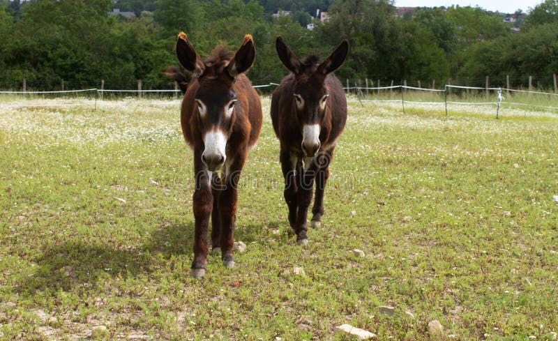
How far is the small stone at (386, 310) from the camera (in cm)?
413.7
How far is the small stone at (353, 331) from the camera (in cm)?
370.1
